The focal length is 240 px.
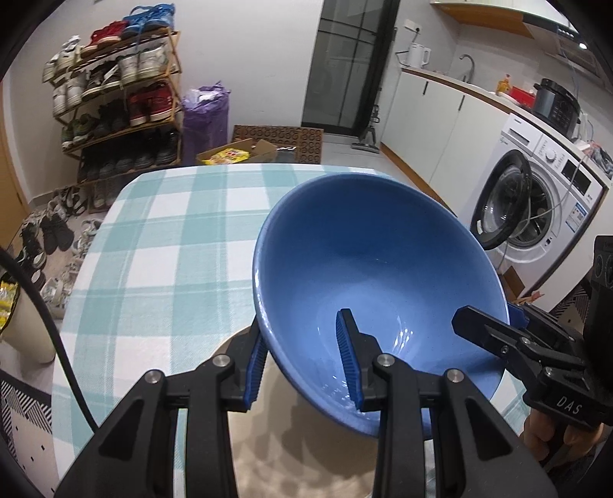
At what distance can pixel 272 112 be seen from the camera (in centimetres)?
107.6

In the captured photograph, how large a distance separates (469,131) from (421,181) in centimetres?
58.5

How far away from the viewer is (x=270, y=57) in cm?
84.0

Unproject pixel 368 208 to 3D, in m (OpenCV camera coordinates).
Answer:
(0.049, -0.036, 0.176)

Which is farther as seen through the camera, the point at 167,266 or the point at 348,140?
the point at 348,140

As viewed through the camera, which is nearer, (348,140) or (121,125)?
(121,125)

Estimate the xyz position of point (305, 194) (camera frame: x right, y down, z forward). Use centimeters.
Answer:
(0.0, -3.8, 14.5)

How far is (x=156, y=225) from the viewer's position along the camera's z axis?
0.336m

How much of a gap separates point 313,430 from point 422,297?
0.502 ft

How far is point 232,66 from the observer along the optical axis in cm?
83.0

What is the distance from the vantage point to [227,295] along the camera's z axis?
0.276 m

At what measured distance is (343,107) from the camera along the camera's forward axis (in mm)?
1723

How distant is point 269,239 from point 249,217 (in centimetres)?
28.1

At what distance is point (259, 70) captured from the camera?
881 millimetres

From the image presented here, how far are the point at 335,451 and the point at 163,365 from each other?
7.62 inches

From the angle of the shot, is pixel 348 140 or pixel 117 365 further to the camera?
pixel 348 140

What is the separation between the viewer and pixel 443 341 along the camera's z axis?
0.489ft

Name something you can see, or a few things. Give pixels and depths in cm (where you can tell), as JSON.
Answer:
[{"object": "purple bag", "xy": [205, 115], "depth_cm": 72.6}, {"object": "beige plate", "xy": [303, 452], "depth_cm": 15.4}, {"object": "washing machine", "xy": [536, 207]}, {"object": "shoe rack", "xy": [115, 104]}]
